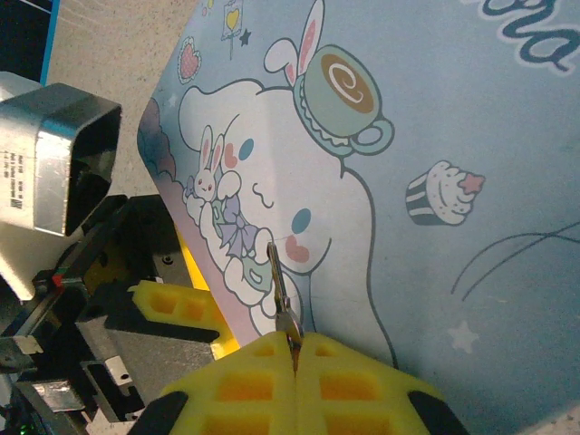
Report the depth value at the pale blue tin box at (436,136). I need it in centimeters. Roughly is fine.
8 centimeters
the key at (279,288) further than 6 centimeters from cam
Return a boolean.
true
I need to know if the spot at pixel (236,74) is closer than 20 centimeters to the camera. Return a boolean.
true
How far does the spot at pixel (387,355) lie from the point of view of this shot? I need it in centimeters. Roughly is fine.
8 centimeters
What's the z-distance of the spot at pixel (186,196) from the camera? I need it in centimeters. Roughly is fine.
14 centimeters
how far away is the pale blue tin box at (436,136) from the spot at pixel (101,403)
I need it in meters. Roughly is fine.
0.15 meters
